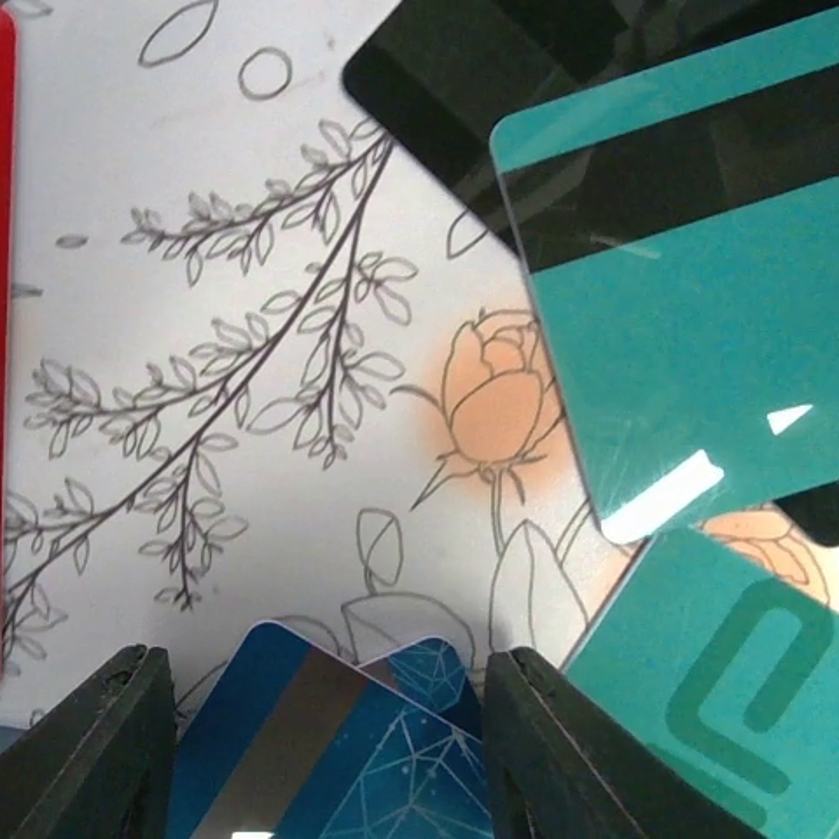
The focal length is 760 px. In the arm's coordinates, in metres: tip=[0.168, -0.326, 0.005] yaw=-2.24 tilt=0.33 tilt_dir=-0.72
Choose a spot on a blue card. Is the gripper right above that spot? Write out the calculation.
Blue card: pixel (315, 759)
Spot straight below the gripper: (330, 689)
Gap right in the picture ≈ -0.002 m
Gap up in the picture ≈ -0.009 m
Picture right, in the arm's axes = (cos(yaw), sin(yaw)) = (cos(-2.24), sin(-2.24)) = (-0.620, -0.784)
Picture up, in the arm's axes = (-sin(yaw), cos(yaw)) = (0.784, -0.620)
Move = gap right × picture right + gap up × picture up = -0.002 × (-0.620, -0.784) + (-0.009) × (0.784, -0.620) = (-0.006, 0.007) m
New position = tip + move = (0.168, -0.326) + (-0.006, 0.007) = (0.162, -0.319) m
Distance to move = √((-0.006)² + 0.007²) = 0.009 m
Lined up (within 0.02 m)? 0.009 < 0.02, so yes
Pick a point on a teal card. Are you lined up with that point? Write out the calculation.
Teal card: pixel (810, 726)
Spot straight below the gripper: (330, 689)
Gap right in the picture ≈ 0.063 m
Gap up in the picture ≈ -0.007 m
Picture right, in the arm's axes = (cos(yaw), sin(yaw)) = (cos(-2.24), sin(-2.24)) = (-0.620, -0.784)
Picture up, in the arm's axes = (-sin(yaw), cos(yaw)) = (0.784, -0.620)
Move = gap right × picture right + gap up × picture up = 0.063 × (-0.620, -0.784) + (-0.007) × (0.784, -0.620) = (-0.045, -0.045) m
New position = tip + move = (0.168, -0.326) + (-0.045, -0.045) = (0.123, -0.371) m
Distance to move = √((-0.045)² + (-0.045)²) = 0.064 m
Lined up (within 0.02 m)? 0.064 ≥ 0.02, so no
